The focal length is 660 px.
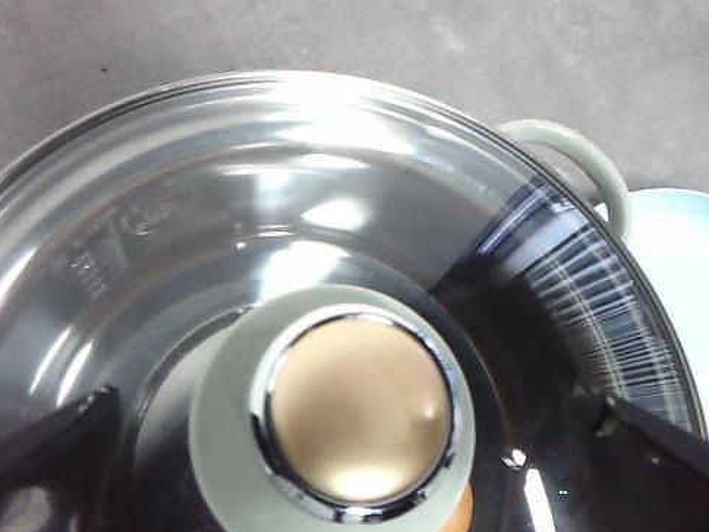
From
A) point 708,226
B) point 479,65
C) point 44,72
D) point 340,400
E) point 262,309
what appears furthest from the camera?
point 479,65

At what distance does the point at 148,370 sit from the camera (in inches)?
9.29

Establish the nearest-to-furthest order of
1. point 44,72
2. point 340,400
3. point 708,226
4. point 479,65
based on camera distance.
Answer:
point 340,400
point 44,72
point 708,226
point 479,65

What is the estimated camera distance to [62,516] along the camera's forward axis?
0.352 feet

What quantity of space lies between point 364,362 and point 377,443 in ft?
0.058

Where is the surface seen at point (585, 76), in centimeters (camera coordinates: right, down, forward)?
(14.9, -12.2, 43.5)

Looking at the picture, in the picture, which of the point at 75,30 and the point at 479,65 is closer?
the point at 75,30

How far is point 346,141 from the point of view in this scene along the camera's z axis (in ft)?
0.773

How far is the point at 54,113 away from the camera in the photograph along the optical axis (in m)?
0.361

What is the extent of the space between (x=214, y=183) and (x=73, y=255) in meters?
0.051

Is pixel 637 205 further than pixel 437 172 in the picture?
Yes

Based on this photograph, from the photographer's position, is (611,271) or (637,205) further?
(637,205)

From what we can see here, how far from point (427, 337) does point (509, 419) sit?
112 millimetres

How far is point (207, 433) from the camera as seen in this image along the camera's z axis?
0.155 meters

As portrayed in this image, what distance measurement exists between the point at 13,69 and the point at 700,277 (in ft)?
1.336

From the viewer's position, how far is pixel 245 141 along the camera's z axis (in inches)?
8.94

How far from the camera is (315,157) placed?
236mm

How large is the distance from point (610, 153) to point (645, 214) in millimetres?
50

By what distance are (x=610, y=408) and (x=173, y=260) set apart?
6.33 inches

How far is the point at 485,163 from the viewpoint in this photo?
0.237 m

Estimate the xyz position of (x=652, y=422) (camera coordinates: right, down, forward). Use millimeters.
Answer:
(49, 26, 110)

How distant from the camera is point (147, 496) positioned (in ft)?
0.758

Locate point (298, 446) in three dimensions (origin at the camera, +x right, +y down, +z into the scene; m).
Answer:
(-0.012, 0.037, 0.138)
